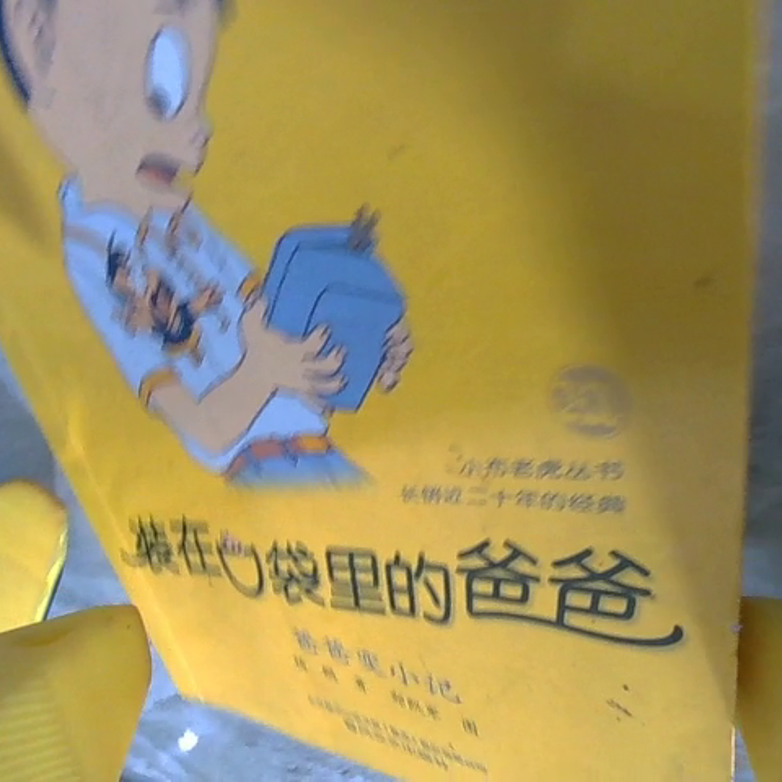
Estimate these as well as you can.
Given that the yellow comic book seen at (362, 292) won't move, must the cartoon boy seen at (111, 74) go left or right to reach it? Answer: right
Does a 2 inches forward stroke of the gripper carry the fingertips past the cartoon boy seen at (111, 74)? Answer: yes
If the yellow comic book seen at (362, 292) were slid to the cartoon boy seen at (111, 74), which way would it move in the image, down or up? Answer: up
